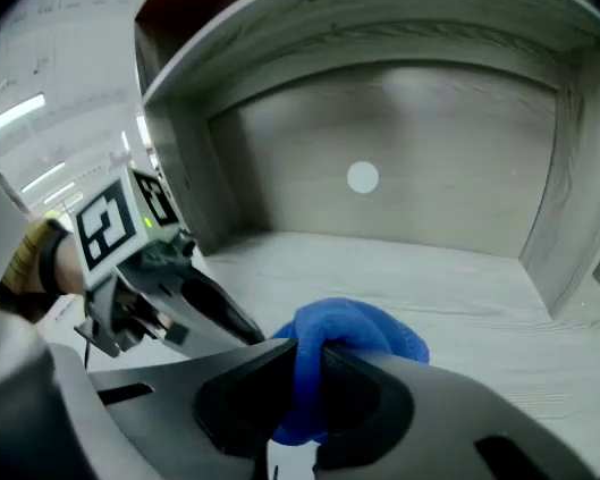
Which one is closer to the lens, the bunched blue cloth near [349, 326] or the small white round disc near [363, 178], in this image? bunched blue cloth
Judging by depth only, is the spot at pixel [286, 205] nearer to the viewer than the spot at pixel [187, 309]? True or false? False
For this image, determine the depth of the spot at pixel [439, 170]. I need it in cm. 19.1
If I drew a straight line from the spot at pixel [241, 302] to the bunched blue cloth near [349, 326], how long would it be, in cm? 17.6
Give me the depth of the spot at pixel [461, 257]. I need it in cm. 20.8
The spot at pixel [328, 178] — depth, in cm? 28.3
